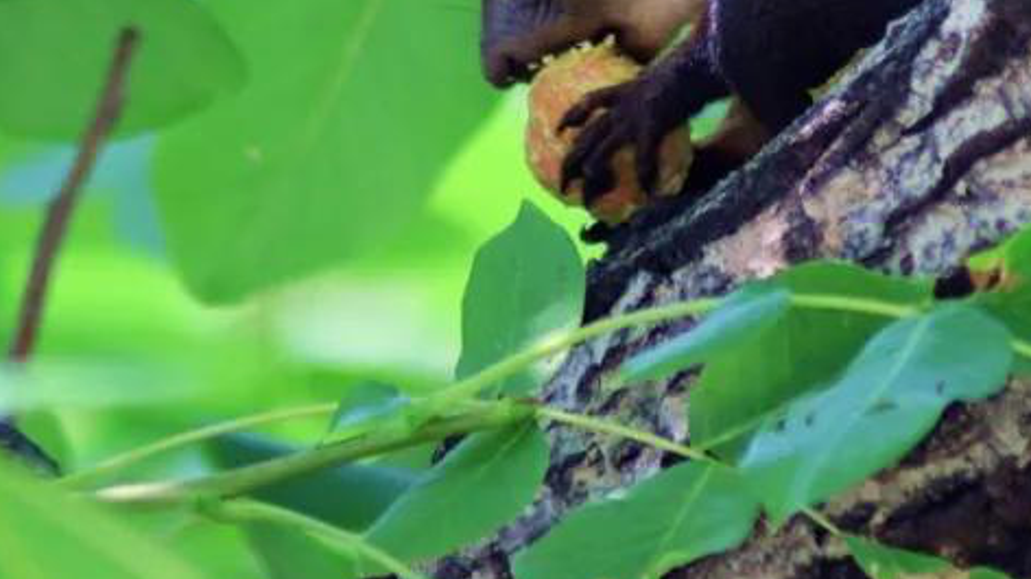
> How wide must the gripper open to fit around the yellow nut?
3.6cm
